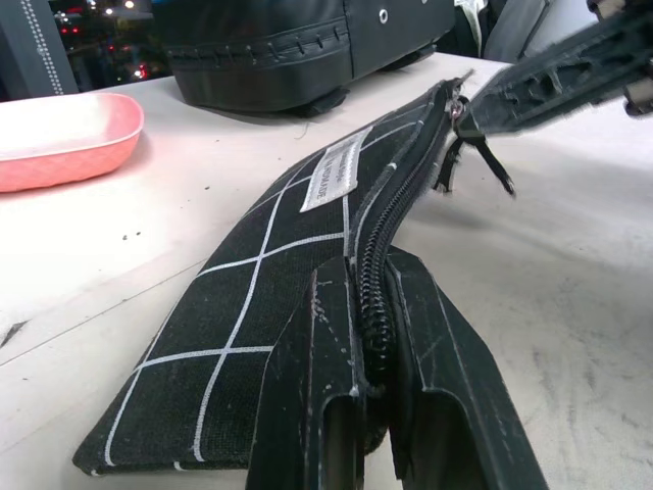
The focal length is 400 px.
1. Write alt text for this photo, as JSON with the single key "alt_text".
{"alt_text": "A robot gripper holds the zipper edge of a black pouch with a white grid pattern on a white table, while another gripper reaches in from the upper right."}
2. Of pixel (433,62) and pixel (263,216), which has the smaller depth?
pixel (263,216)
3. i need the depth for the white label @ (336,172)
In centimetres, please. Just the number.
15.9
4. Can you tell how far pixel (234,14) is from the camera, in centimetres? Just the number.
34.2
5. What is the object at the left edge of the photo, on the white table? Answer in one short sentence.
It is a pink tray or shallow basket.
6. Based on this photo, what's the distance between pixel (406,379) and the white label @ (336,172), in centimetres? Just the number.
11.0
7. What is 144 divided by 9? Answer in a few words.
It is 16
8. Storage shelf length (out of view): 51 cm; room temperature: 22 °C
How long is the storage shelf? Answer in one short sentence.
The storage shelf is 51 cm long.
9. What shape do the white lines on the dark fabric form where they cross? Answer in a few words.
Squares in a grid
